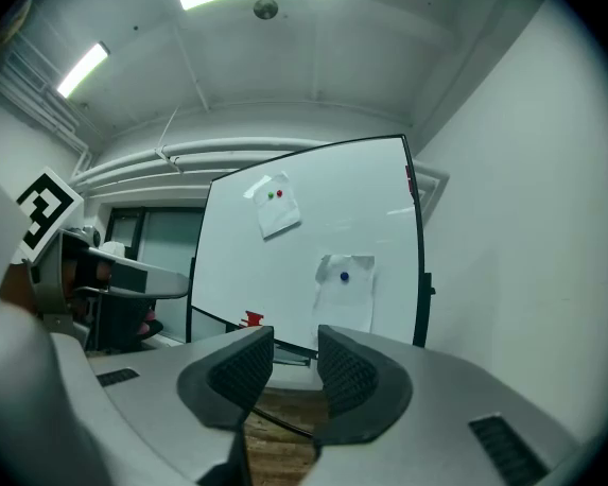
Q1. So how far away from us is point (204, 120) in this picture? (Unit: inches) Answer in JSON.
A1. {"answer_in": 67.8}

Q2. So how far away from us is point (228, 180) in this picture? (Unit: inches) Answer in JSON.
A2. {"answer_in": 37.0}

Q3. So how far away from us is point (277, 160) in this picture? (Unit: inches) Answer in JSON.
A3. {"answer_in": 31.6}

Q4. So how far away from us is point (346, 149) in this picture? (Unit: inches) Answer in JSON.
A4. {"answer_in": 25.8}

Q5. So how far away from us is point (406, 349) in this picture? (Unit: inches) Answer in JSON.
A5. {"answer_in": 2.5}

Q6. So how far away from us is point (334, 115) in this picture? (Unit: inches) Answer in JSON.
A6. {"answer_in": 69.0}

